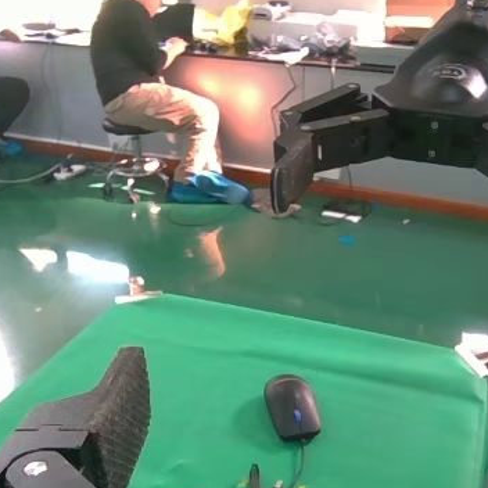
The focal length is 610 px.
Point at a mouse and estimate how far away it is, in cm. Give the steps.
Position in the image: (291, 406)
Endpoints: (270, 415), (316, 402)
Apparent size = sqrt((316 - 270)^2 + (415 - 402)^2) = 48 px
Physical size: about 5.8 cm
Depth = focal length * physical size / apparent size = 610 * 5.8 / 48 = 73.7 cm
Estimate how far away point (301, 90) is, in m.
3.387
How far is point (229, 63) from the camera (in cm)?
342.0
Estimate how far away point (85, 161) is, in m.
3.953
